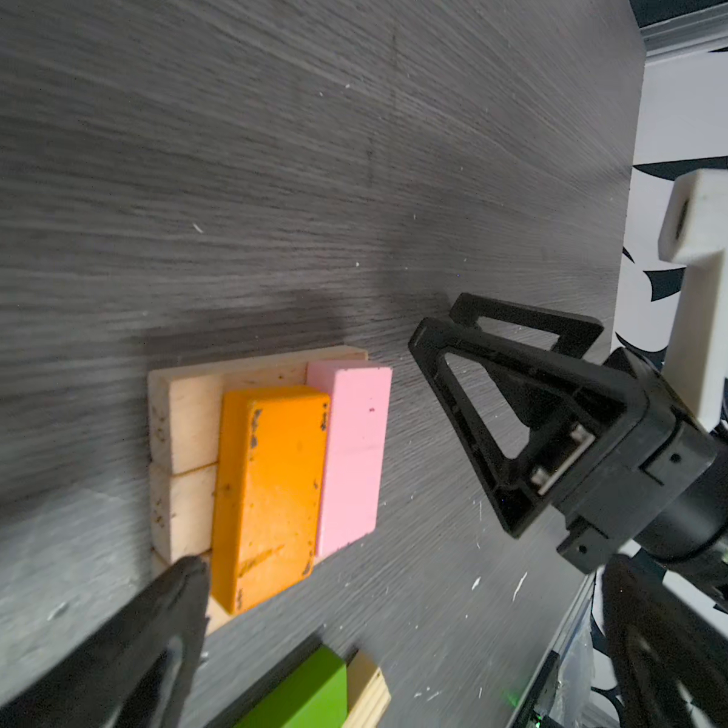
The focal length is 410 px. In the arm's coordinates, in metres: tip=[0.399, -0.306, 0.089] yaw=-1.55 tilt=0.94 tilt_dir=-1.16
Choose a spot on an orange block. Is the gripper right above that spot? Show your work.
Orange block: pixel (268, 492)
Where the gripper would land: (279, 517)
Offset right in the picture ~ -0.003 m
Offset up in the picture ~ 0.009 m
Picture right, in the arm's axes = (cos(yaw), sin(yaw)) = (cos(-1.55), sin(-1.55)) = (0.021, -1.000)
Picture up, in the arm's axes = (-sin(yaw), cos(yaw)) = (1.000, 0.021)
Move = offset right * picture right + offset up * picture up = -0.003 * (0.021, -1.000) + 0.009 * (1.000, 0.021) = (0.009, 0.003) m
Target = tip + move = (0.399, -0.306) + (0.009, 0.003) = (0.408, -0.303) m
Distance to move = sqrt(0.009**2 + 0.003**2) = 0.009 m
Lined up (within 0.02 m)? 0.009 < 0.02, so yes
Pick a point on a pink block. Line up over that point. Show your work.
Pink block: pixel (350, 453)
Where the gripper would land: (279, 517)
Offset right in the picture ~ 0.029 m
Offset up in the picture ~ 0.009 m
Picture right, in the arm's axes = (cos(yaw), sin(yaw)) = (cos(-1.55), sin(-1.55)) = (0.021, -1.000)
Picture up, in the arm's axes = (-sin(yaw), cos(yaw)) = (1.000, 0.021)
Move = offset right * picture right + offset up * picture up = 0.029 * (0.021, -1.000) + 0.009 * (1.000, 0.021) = (0.010, -0.029) m
Target = tip + move = (0.399, -0.306) + (0.010, -0.029) = (0.409, -0.335) m
Distance to move = sqrt(0.010**2 + (-0.029)**2) = 0.031 m
Lined up before the move (within 0.02 m)? 0.031 >= 0.02, so no
